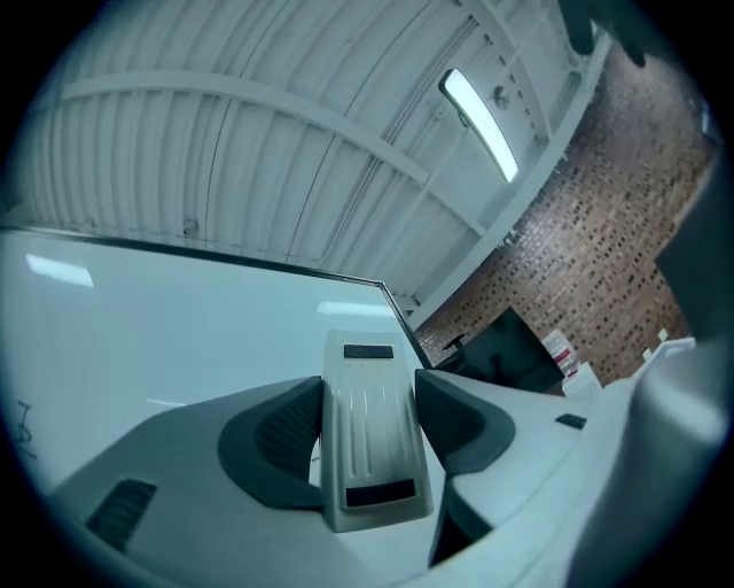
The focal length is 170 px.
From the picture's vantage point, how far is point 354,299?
0.297m

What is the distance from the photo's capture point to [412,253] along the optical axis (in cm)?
211.3

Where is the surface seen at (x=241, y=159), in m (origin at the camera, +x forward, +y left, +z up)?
(0.803, 0.828, 0.877)

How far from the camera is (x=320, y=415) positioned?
3.22 inches

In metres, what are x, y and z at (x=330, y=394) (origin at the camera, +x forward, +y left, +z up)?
(0.083, 0.020, -0.054)

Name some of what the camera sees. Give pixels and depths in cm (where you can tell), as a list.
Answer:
- eraser (371, 405): 8.0 cm
- board (138, 334)

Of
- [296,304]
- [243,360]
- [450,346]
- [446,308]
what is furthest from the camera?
[446,308]

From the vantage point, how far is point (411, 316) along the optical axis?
9.490 ft

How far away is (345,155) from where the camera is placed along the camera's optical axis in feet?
3.490

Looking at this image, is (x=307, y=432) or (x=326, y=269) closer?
(x=307, y=432)

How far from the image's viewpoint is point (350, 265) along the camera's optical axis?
6.244 ft

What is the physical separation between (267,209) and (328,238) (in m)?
0.587

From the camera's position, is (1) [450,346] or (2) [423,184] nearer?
(2) [423,184]

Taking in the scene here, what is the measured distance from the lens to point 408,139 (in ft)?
3.549

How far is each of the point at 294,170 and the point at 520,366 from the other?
86.30 inches

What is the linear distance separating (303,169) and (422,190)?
0.960m

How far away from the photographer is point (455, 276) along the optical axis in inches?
91.98

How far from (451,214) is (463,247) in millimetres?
673
